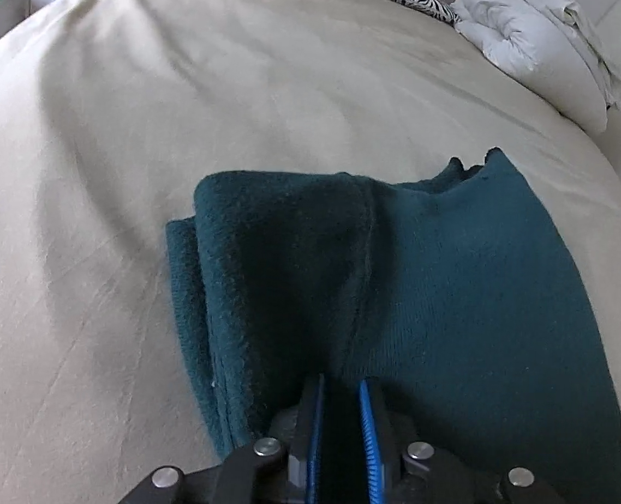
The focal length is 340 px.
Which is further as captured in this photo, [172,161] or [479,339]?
[172,161]

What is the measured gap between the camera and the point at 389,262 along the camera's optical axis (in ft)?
0.496

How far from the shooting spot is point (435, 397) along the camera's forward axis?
118mm

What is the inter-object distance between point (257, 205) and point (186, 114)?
0.121 m

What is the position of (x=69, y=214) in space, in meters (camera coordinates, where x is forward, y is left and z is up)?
(0.137, 0.120, 0.023)

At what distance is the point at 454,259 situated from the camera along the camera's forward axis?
0.158 m

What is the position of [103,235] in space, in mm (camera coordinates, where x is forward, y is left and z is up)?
(138, 98, 11)

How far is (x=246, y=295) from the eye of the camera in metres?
0.117

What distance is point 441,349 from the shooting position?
13.0cm

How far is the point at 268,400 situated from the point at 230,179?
0.092 m

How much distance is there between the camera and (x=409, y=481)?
0.202 ft

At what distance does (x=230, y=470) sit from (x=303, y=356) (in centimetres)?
5.8

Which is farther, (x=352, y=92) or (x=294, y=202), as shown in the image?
(x=352, y=92)

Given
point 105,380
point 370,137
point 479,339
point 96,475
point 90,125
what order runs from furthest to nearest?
point 370,137 > point 90,125 > point 479,339 > point 105,380 > point 96,475

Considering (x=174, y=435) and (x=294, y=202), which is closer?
(x=174, y=435)

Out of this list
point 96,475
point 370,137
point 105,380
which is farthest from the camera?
point 370,137

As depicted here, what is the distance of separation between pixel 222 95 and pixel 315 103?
78mm

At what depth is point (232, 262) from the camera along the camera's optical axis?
12.1 cm

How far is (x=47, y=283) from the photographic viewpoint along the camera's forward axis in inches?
4.55

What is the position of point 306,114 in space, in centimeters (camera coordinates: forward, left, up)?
(25.2, 0.4, 10.9)

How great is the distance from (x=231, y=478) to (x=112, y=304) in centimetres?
9.4

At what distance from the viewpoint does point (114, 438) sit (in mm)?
93

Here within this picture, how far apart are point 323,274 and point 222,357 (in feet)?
0.176
